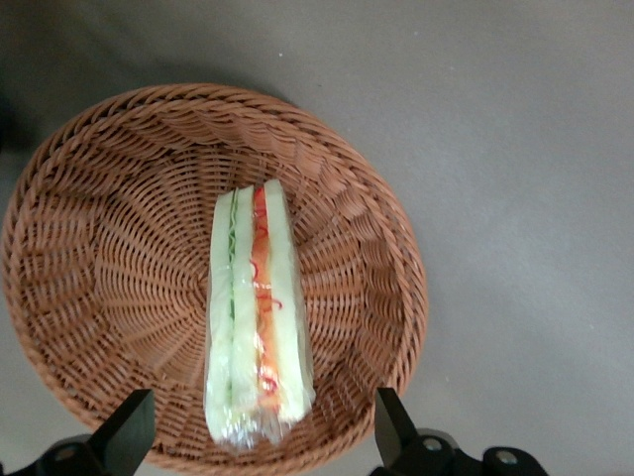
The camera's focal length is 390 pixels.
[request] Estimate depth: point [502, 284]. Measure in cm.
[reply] I'd say 29.6 cm.
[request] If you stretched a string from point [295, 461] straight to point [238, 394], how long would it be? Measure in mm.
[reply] It comes to 141 mm.
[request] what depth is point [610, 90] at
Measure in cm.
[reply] Roughly 25.2 cm.
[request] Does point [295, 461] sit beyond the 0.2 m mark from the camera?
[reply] Yes.
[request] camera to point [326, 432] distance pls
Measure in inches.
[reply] Depth: 11.5 in.
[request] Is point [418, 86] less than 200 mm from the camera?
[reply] No.
